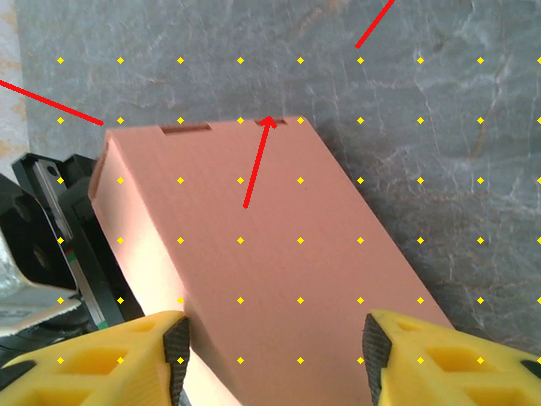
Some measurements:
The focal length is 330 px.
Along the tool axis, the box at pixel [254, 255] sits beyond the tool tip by two centimetres.
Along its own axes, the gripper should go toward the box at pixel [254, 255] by one centimetre left and one centimetre up.
